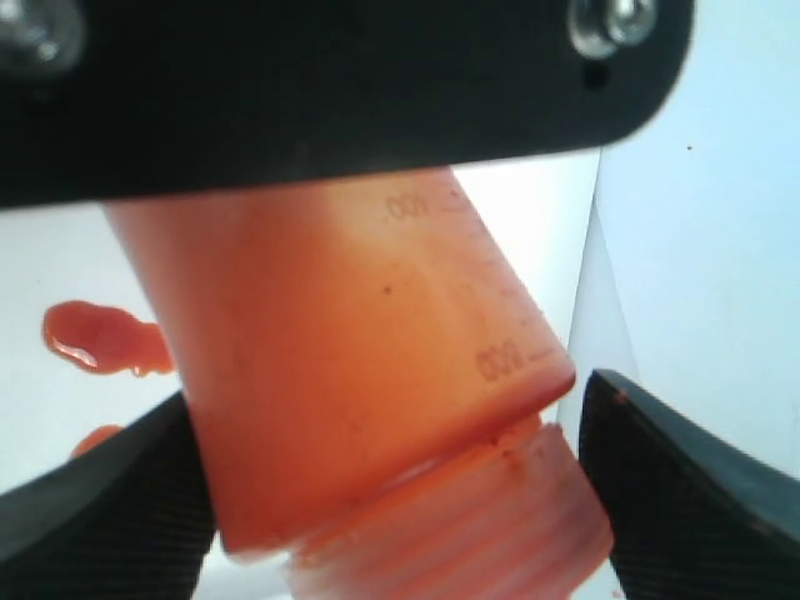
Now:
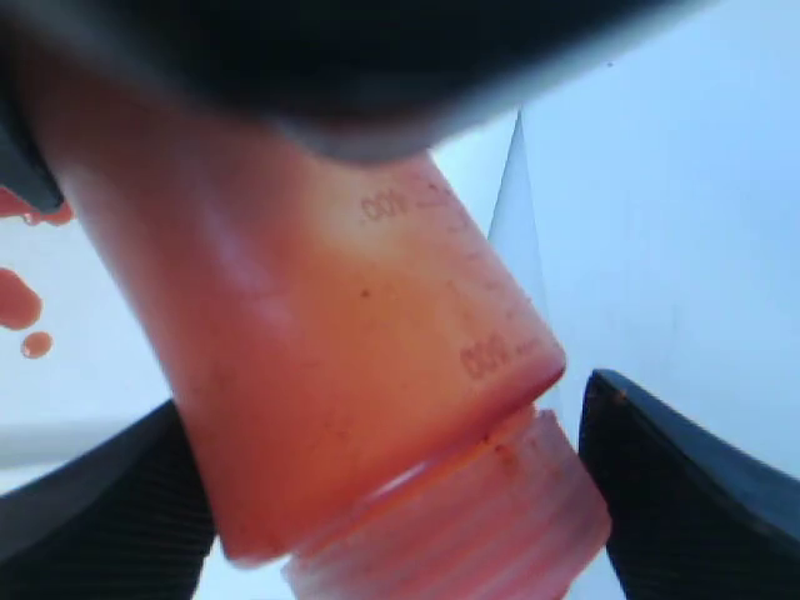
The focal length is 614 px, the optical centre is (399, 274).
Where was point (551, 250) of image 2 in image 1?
[640, 327]
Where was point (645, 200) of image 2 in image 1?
[742, 271]
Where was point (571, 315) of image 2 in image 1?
[671, 398]
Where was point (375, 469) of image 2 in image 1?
moved
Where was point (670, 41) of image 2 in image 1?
[750, 106]
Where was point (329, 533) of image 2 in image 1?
moved
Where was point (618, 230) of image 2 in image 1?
[714, 304]
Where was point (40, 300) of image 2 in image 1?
hidden
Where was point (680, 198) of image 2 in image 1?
[782, 268]
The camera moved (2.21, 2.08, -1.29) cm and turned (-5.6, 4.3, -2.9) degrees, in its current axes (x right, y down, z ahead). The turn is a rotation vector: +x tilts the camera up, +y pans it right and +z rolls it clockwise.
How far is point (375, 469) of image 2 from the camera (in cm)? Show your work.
Same point in image 1: it moved, so can't triangulate
Depth by eye ~ 8.3 cm
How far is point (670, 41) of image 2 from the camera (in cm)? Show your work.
Same point in image 1: (750, 106)
Lens distortion: small
Without the rotation = (750, 106) rotated by (5.6, -4.3, 2.9) degrees = (710, 65)
Disparity in x = 710 - 670 = 40 px
Pixels from centre = 710 - 399 = 311 px
Depth = (focal length * move right - pixels from centre * move ahead) / disparity = (614 * 2.21 - 311 * (-1.29)) / 40 = (1356.94 - (-401.19)) / 40 = 1758.13 / 40 = 44.0 cm
